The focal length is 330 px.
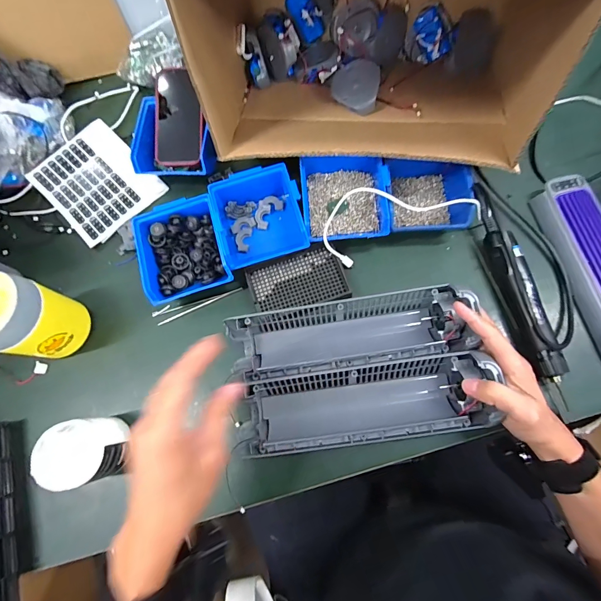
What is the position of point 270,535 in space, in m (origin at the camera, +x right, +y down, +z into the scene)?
(-0.047, 0.370, 0.522)

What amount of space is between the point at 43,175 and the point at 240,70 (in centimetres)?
38.1

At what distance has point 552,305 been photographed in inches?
18.41

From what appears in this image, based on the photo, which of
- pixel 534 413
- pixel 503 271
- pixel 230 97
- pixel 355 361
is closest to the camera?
pixel 534 413

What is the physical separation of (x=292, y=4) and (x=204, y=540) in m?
0.73

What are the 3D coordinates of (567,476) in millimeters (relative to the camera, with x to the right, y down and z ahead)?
(284, 187, 352)

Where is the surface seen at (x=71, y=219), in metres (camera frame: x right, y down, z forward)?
(-0.386, -0.137, 0.558)

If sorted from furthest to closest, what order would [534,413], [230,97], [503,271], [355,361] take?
[230,97] → [503,271] → [355,361] → [534,413]

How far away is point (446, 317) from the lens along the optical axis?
0.40 metres

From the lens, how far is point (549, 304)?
471mm

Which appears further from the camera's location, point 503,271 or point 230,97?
point 230,97

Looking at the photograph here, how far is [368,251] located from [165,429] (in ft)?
1.16

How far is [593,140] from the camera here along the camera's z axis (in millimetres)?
545

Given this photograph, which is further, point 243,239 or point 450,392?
point 243,239

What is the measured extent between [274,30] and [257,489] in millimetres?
643

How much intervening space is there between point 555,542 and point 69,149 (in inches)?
38.67

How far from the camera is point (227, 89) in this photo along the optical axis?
1.612 feet

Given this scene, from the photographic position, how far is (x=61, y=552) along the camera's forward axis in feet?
1.39

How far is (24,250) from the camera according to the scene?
1.829 feet

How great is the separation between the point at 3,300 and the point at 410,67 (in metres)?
0.70

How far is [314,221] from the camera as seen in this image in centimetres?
49.5

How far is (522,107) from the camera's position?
0.42 m

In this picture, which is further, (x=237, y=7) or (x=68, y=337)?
(x=237, y=7)
